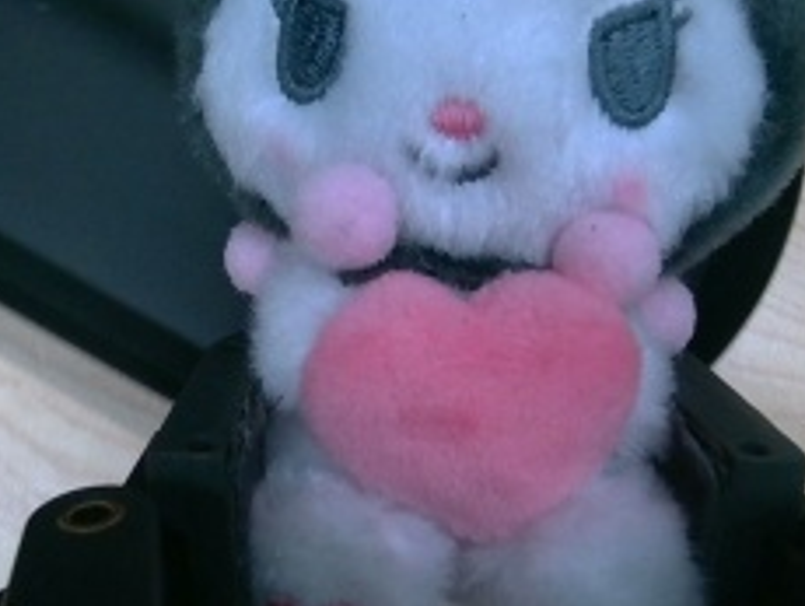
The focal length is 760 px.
From what you can see on screen, is the small plush doll up or down from the pink heart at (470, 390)? Answer: Up
The pink heart narrower than 10mm? Answer: No
